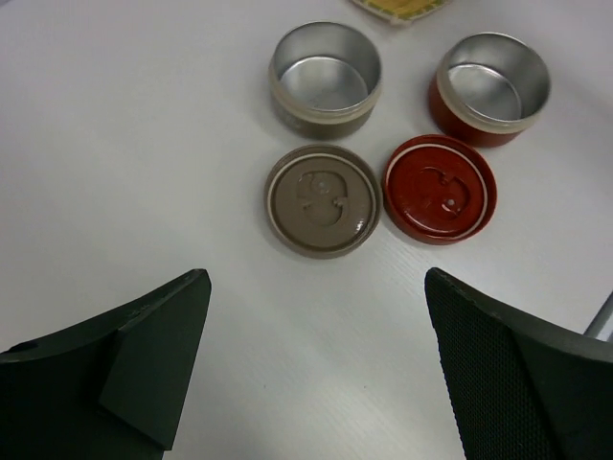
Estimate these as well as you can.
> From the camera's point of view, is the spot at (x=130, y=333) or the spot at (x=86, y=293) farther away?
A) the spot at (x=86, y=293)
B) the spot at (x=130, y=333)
A
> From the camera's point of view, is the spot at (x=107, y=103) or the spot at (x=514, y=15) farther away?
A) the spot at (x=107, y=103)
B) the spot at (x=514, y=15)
B
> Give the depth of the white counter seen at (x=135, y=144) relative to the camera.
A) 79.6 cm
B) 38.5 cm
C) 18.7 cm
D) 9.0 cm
B
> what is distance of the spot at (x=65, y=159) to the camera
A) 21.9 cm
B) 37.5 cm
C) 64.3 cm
B
